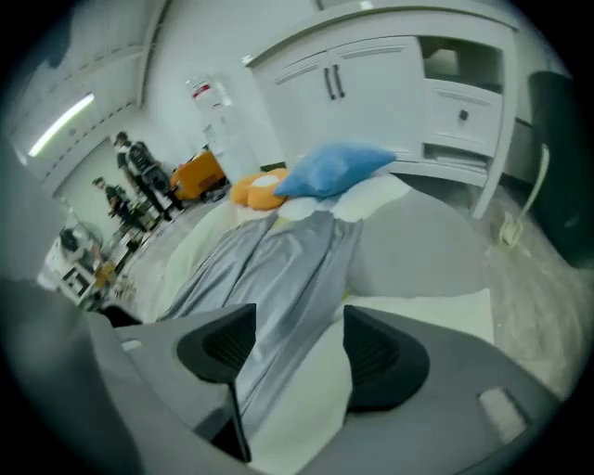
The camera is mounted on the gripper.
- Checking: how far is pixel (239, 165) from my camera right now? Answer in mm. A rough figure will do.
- Around 1278 millimetres
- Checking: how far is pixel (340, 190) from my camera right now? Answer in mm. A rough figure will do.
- Around 357 millimetres
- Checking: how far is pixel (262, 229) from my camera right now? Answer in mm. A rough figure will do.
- Around 303 millimetres
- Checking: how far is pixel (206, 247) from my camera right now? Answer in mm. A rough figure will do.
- Around 402 millimetres
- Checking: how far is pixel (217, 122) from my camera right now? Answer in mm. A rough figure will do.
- Around 969 millimetres
